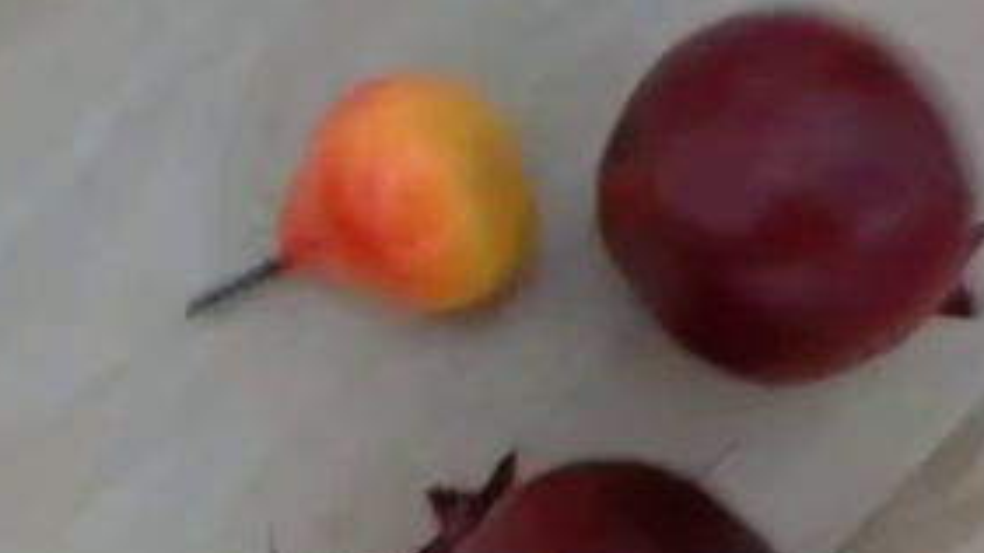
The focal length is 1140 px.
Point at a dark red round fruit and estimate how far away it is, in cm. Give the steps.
Location: (786, 204)
Opposite edges: (701, 31), (864, 357)
Apparent span = √((864 - 701)² + (357 - 31)²) = 364 px
Physical span ≈ 4.4 cm
Distance = focal length × physical span / apparent span = 1140 × 4.4 / 364 = 13.8 cm
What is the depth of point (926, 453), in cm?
17.4
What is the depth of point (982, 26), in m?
0.178
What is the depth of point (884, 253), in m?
0.132
